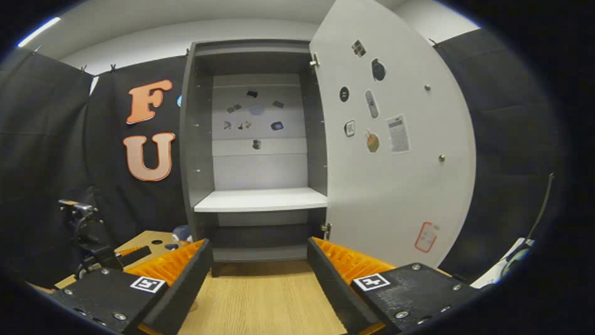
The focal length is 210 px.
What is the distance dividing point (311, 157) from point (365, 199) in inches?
17.83

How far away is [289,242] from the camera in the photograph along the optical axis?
0.697 metres

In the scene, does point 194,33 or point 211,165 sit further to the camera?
point 194,33

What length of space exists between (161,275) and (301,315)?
46.4cm

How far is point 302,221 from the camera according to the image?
90.4cm

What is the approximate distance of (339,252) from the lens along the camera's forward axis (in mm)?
122

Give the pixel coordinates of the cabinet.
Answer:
(198, 149)

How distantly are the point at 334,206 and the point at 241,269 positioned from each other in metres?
0.410

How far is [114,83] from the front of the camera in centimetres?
73.4

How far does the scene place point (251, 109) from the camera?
0.801 metres

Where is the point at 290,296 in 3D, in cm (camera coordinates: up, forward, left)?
(-40.6, 45.4, -0.2)

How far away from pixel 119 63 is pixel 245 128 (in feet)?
4.121

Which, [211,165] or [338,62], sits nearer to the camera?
[338,62]

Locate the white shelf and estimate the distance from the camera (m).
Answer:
(261, 200), 0.598 m

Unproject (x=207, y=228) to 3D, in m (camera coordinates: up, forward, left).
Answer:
(-0.250, 0.624, 0.307)

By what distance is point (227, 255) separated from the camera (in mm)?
561

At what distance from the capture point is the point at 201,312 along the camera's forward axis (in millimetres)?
338

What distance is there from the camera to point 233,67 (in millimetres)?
677

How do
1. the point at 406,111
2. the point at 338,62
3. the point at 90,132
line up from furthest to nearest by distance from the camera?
1. the point at 90,132
2. the point at 338,62
3. the point at 406,111
